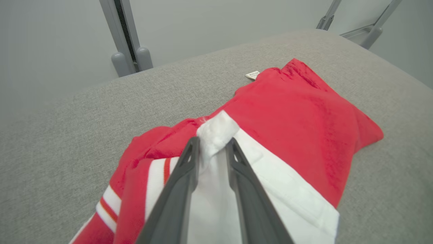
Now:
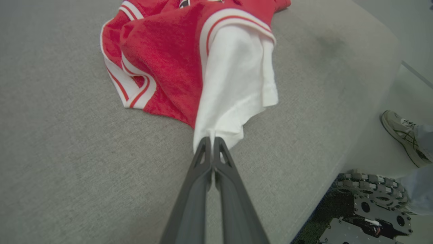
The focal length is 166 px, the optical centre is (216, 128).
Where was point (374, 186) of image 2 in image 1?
out of view
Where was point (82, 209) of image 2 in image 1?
out of view
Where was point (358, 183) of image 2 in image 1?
out of view
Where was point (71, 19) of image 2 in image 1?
[45, 169]
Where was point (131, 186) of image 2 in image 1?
out of view
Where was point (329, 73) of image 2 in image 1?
out of view
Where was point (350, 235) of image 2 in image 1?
out of view
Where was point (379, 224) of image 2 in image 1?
out of view
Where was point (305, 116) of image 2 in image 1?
out of view
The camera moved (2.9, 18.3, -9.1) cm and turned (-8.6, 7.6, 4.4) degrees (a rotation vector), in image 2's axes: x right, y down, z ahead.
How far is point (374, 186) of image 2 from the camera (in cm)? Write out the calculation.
Same point in image 1: out of view, so can't triangulate
Depth by eye ≈ 38.0 cm
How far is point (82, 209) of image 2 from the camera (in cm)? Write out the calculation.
Same point in image 1: out of view, so can't triangulate
Depth by eye ≈ 12.5 cm
